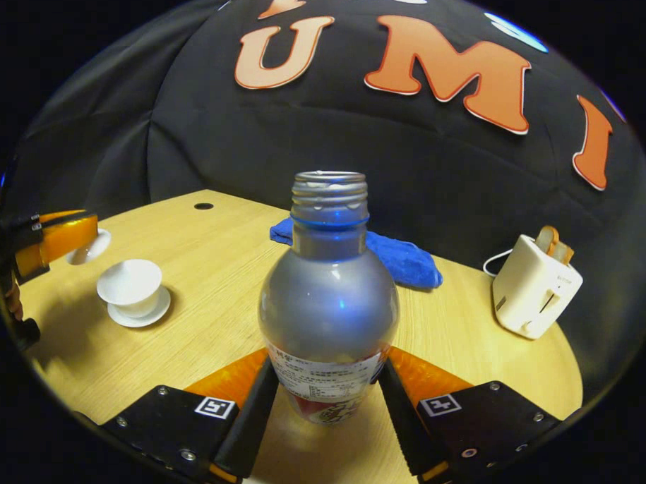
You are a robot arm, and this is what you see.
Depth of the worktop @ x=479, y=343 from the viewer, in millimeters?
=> The camera is 225 millimeters from the worktop @ x=479, y=343.
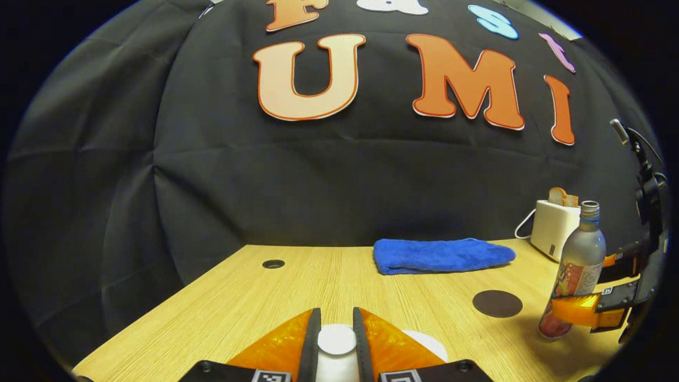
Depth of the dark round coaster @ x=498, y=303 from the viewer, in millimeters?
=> The camera is 255 millimeters from the dark round coaster @ x=498, y=303.
